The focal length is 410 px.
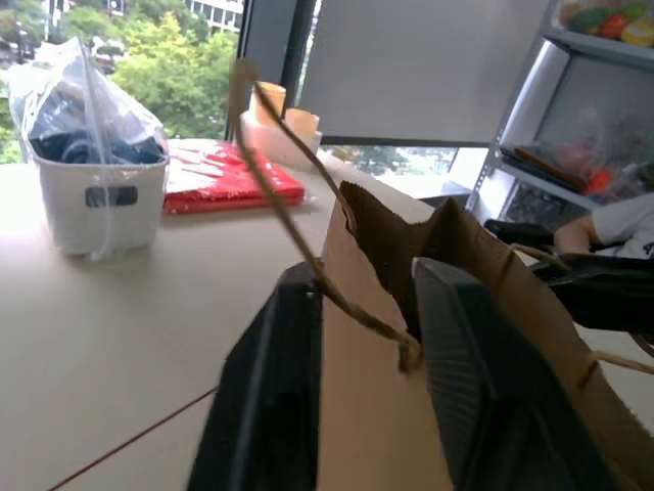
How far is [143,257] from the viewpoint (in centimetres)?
39.9

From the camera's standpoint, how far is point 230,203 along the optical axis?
0.523 m

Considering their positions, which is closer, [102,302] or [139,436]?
[139,436]

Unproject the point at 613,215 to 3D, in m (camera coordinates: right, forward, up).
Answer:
(0.643, 0.905, 0.066)

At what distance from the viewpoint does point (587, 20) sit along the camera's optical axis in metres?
1.094

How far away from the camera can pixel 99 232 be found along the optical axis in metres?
0.347

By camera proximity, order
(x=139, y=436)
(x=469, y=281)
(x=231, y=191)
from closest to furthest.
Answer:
(x=469, y=281)
(x=139, y=436)
(x=231, y=191)

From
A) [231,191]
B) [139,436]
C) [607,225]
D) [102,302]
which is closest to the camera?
[139,436]

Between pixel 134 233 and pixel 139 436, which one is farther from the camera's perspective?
pixel 134 233

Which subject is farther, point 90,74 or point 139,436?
point 90,74

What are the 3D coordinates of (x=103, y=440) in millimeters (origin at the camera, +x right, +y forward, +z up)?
(-130, 233, -114)

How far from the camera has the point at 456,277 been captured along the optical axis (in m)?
0.084

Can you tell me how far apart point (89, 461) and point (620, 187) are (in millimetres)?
1379

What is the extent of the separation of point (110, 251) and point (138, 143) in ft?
0.350

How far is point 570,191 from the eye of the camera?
1.162 meters

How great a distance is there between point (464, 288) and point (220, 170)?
54.1 cm

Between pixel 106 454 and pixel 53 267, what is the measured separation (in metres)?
0.200

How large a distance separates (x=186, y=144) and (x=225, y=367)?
0.628 meters

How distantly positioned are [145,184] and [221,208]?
15.4cm

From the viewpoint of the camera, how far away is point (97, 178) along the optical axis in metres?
0.338

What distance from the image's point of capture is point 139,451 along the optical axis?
0.233 meters

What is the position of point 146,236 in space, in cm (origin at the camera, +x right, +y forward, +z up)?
(-17.5, 39.2, 0.8)

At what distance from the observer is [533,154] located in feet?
4.159
